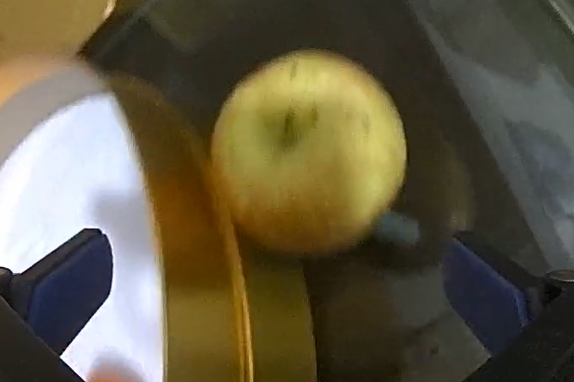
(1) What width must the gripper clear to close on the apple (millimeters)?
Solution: About 78 millimeters.
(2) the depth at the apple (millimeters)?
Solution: It's about 229 millimeters away.
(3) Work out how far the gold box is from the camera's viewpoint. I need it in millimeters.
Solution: The depth is 236 millimeters.
